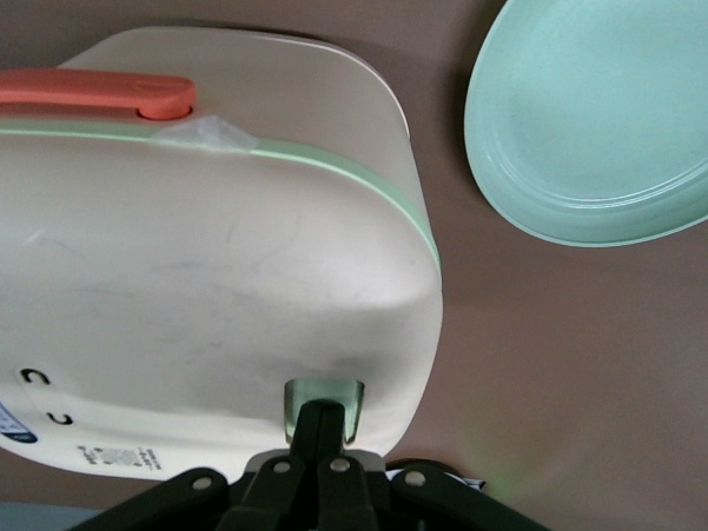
When you look at this photo, can you tell me which of the two, pixel (364, 383) or pixel (346, 223), is positioned farther away from the camera that took it?
Pixel (364, 383).
How far from the camera would you say the button at (324, 389) is? I need it in inches.
About 5.8 inches.
Which has the larger distance to the camera, pixel (223, 458) or pixel (282, 119)?
Pixel (223, 458).
depth of pixel (6, 519)
I need it in inches.
About 29.1 inches.
What is the depth value of pixel (112, 276)? I need it in inches.
About 4.7 inches.
Tell me the distance from the viewpoint to pixel (553, 74). I need it in inches.
About 9.9 inches.
What is the true 3D distance from pixel (282, 119) to the button at (324, 389)? I need it in inches.
About 3.4 inches.
